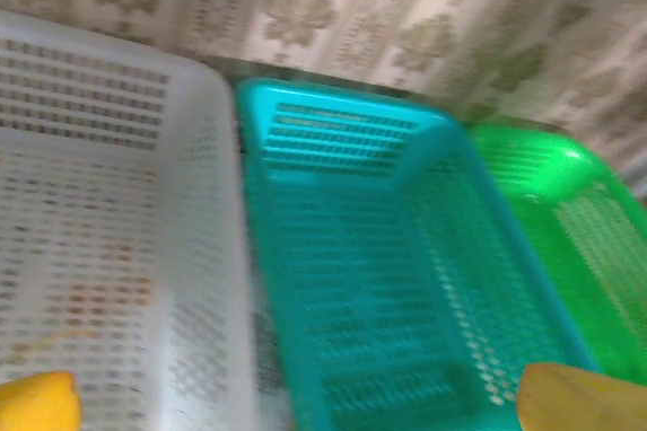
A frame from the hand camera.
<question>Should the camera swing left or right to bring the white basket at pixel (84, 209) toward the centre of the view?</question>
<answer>left</answer>
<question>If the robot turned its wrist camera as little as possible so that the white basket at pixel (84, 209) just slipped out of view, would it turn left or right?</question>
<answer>right</answer>
